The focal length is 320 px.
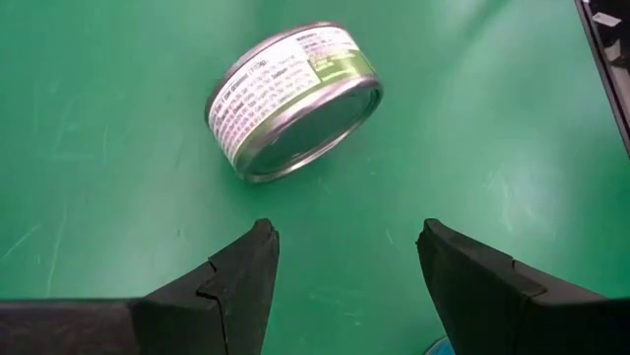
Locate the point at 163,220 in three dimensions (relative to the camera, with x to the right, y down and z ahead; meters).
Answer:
(-0.083, 0.021, 0.171)

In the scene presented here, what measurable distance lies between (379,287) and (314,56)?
135 millimetres

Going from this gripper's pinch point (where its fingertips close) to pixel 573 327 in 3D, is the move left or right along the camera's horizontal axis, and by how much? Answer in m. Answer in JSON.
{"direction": "right", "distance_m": 0.029}

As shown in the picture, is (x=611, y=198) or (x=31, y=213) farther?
(x=611, y=198)

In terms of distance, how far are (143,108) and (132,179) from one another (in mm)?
45

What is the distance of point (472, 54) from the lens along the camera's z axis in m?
0.289

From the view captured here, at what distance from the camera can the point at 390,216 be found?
20.9 cm

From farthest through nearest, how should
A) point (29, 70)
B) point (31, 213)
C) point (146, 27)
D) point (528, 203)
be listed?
point (528, 203), point (146, 27), point (29, 70), point (31, 213)

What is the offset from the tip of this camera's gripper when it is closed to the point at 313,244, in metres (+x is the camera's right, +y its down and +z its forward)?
(-0.013, 0.018, 0.080)

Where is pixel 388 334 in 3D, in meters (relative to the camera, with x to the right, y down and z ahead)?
(0.040, 0.088, 0.182)

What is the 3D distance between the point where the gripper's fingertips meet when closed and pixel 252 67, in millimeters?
76

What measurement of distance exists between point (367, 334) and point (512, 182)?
0.544 ft

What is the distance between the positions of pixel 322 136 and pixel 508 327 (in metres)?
0.143

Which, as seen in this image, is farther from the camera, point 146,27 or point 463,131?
point 463,131

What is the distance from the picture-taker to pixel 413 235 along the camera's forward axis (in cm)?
20.9

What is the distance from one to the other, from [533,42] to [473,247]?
33.8 cm

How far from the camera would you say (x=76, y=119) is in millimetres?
177

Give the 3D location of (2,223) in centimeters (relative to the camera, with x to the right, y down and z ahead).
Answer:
(-15.2, 2.1, 15.2)

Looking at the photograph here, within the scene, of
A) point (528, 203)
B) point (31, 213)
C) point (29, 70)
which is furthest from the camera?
point (528, 203)

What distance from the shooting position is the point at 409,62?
0.264 meters

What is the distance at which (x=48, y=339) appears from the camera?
3.6cm

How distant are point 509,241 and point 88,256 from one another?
0.859ft

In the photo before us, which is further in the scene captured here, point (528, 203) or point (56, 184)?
point (528, 203)

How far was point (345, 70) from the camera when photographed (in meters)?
0.133

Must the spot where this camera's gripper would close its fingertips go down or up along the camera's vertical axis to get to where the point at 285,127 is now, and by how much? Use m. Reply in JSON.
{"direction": "up", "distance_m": 0.040}

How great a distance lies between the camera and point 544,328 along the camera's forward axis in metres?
0.053

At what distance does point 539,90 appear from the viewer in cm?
29.7
